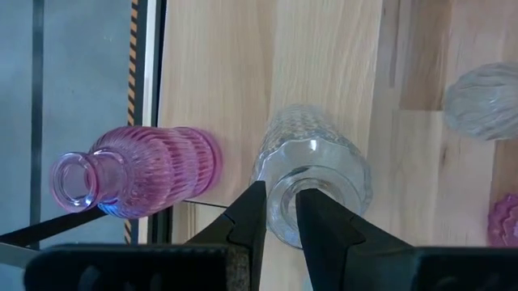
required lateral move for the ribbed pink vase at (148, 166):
Left.
